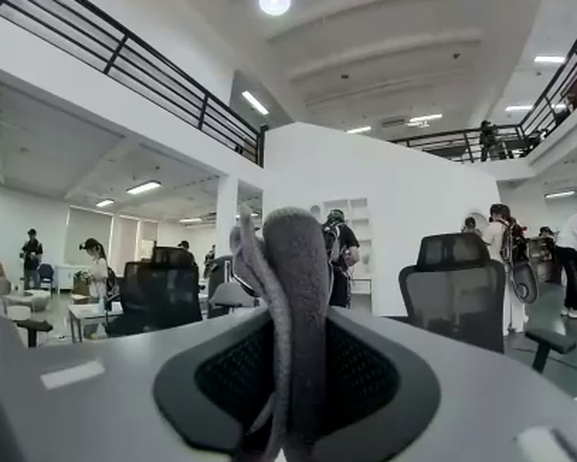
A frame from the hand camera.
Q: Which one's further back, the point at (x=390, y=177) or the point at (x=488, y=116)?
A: the point at (x=488, y=116)
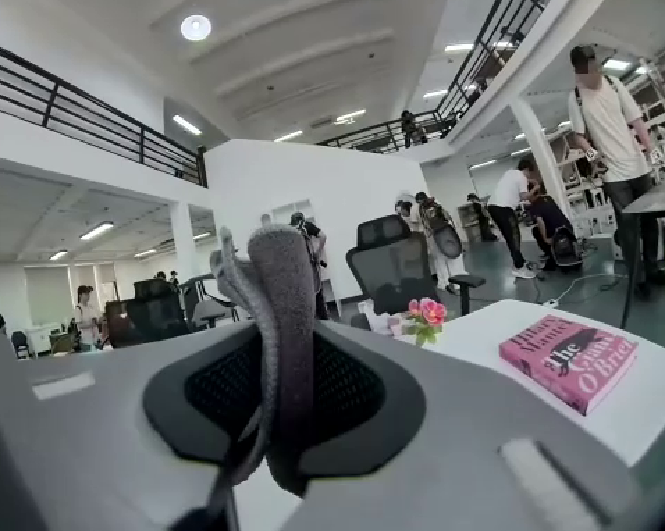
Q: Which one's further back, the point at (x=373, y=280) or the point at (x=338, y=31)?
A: the point at (x=338, y=31)
